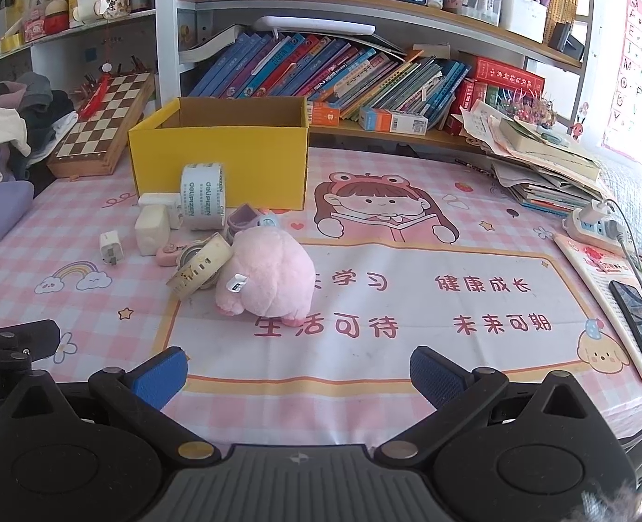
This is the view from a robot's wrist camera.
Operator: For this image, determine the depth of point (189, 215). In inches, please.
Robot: That's 14.7 inches.
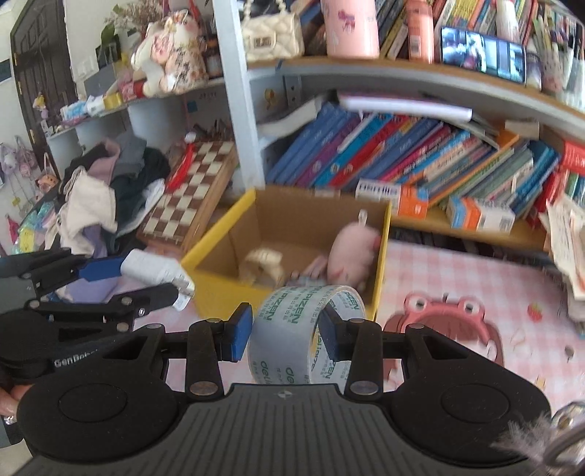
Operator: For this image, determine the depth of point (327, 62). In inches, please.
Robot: That's 14.6 inches.
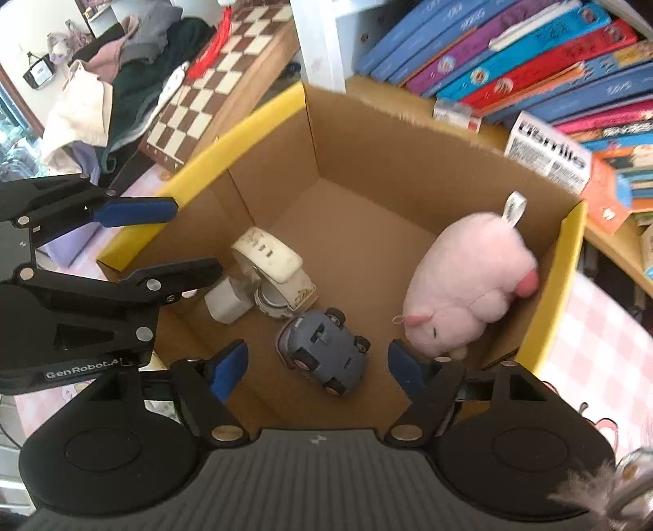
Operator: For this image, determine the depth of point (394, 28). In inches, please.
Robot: That's 10.3 inches.
